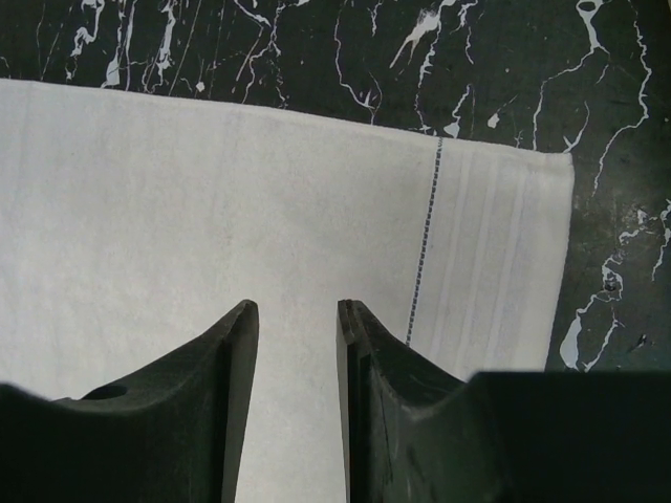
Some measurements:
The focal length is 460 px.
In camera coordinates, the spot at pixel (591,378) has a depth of 3 cm.
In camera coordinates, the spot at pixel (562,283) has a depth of 23 cm.
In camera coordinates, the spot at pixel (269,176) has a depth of 29 cm.
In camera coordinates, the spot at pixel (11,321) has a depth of 39 cm.
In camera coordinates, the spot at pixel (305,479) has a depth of 29 cm.
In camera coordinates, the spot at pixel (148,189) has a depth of 32 cm.
